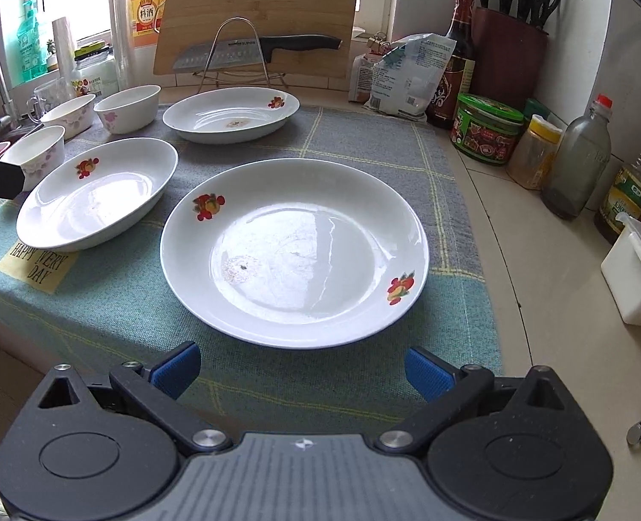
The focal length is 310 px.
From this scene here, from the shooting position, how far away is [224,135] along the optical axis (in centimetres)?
31.1

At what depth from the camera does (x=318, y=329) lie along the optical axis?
0.178m

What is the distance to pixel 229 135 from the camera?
1.032 feet

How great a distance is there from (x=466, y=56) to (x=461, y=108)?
0.097m

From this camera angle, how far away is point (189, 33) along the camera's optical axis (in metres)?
0.416

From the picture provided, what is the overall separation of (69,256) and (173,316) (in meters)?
0.130

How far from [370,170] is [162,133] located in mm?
284

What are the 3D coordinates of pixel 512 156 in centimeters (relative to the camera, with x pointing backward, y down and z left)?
(-36.5, -14.6, -26.9)

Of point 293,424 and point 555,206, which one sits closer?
point 293,424

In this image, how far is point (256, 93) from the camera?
1.383 feet

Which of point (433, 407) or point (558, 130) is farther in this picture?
point (558, 130)

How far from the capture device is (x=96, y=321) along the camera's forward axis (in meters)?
0.174

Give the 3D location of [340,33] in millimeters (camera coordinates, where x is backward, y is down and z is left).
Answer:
(-406, -358, -36)

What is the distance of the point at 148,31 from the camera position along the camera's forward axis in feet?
1.524

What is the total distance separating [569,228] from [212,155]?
443mm

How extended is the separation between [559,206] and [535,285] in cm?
16.4

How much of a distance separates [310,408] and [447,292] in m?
0.126

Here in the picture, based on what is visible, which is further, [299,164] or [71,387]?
[299,164]

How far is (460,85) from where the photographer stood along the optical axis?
0.397 metres

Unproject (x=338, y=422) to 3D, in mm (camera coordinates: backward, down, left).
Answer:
(-173, 97, -12)

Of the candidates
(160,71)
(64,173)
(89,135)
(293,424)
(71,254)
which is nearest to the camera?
(293,424)

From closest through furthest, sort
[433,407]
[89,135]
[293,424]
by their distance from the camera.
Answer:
1. [433,407]
2. [293,424]
3. [89,135]

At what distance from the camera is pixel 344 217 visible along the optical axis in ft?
0.834
